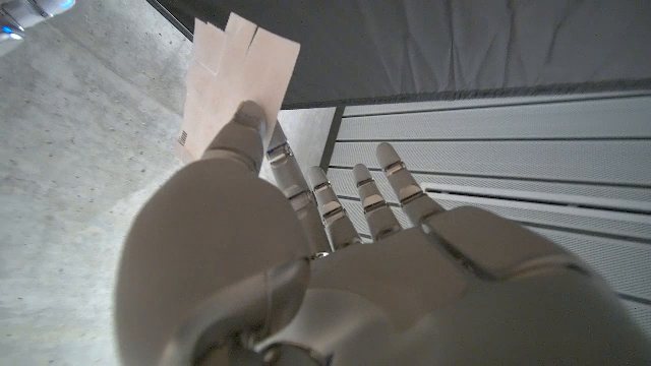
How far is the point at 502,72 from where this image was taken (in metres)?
0.493

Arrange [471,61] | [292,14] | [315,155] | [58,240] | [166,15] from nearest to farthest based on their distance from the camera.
1. [471,61]
2. [292,14]
3. [58,240]
4. [166,15]
5. [315,155]

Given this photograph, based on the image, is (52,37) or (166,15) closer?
(52,37)

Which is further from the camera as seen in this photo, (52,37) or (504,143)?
(504,143)

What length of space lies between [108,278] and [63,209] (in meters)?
0.232

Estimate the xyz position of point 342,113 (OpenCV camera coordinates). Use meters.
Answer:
(0.153, -0.492, 1.603)

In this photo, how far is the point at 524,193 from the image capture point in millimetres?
1025

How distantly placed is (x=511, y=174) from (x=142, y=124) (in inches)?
59.58

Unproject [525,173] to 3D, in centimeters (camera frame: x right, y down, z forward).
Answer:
(93.2, -6.5, 103.1)

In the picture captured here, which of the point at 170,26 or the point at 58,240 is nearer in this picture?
the point at 58,240

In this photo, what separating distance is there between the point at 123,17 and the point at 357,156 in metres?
1.182

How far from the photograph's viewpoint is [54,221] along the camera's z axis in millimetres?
615

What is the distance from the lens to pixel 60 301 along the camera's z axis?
641 millimetres

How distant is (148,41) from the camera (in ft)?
2.433

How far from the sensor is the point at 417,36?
0.492 metres

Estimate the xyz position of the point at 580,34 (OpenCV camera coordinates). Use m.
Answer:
(0.443, -0.243, 0.387)

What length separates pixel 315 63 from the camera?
2.229 feet

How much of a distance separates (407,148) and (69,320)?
1498 millimetres

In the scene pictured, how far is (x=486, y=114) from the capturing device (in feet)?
3.708

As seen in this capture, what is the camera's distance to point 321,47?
615 mm

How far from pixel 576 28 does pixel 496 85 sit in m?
0.147

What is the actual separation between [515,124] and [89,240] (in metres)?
1.708

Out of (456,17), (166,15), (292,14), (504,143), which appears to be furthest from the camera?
(504,143)
